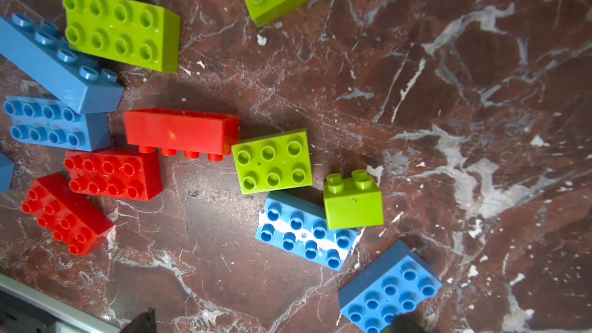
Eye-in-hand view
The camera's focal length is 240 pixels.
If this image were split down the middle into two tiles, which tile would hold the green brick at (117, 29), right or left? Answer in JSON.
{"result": "left"}

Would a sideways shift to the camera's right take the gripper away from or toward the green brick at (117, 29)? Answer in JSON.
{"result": "away from"}

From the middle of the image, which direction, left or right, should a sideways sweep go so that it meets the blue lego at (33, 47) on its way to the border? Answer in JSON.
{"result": "left"}

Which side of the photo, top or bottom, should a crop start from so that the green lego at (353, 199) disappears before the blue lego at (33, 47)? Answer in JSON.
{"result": "bottom"}

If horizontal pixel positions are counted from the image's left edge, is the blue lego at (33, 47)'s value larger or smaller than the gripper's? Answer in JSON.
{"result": "smaller"}

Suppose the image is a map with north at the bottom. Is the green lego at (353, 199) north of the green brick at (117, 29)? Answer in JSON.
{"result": "yes"}

